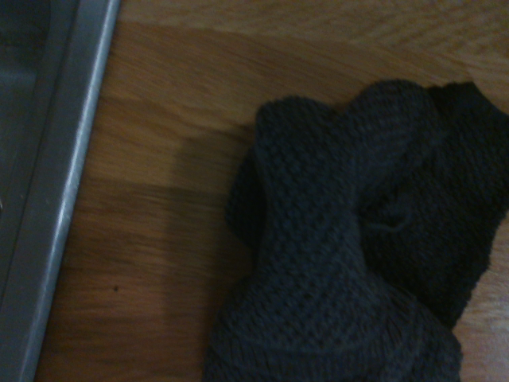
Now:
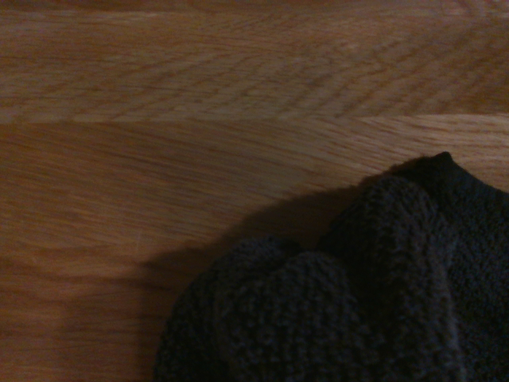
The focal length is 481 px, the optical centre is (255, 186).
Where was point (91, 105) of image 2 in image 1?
[225, 20]
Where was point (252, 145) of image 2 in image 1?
[326, 59]
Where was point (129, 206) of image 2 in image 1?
[238, 88]
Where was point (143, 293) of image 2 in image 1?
[238, 143]
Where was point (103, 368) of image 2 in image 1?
[208, 182]
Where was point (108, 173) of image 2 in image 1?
[228, 66]
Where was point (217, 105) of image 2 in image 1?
[307, 29]
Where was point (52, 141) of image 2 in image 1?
[198, 41]
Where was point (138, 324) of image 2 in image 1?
[232, 161]
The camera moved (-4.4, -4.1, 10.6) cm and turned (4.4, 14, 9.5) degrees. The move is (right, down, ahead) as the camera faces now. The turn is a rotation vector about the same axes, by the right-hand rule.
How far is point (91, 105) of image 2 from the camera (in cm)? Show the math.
Match in image 1: (225, 20)
Lens distortion: small
Corrected for the turn = (225, 20) rotated by (-4.4, -14, -9.5) degrees = (80, 70)
Disparity in y = 70 - 105 = -35 px
Pixels from centre = 70 - 186 = -116 px
Depth = (focal length * move down - pixels from centre * move ahead) / disparity = (481 * (-4.1) - (-116) * 10.6) / (-35) = (-1972.1 - (-1229.6)) / (-35) = -742.5 / (-35) = 21.2 cm
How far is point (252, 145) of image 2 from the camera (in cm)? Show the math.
Match in image 1: (326, 59)
Lens distortion: small
Corrected for the turn = (326, 59) rotated by (-4.4, -14, -9.5) degrees = (190, 98)
Disparity in x = 190 - 252 = -62 px
Pixels from centre = 190 - 255 = -65 px
Depth = (focal length * move right - pixels from centre * move ahead) / disparity = (481 * (-4.4) - (-65) * 10.6) / (-62) = (-2116.4 - (-689)) / (-62) = -1427.4 / (-62) = 23.0 cm
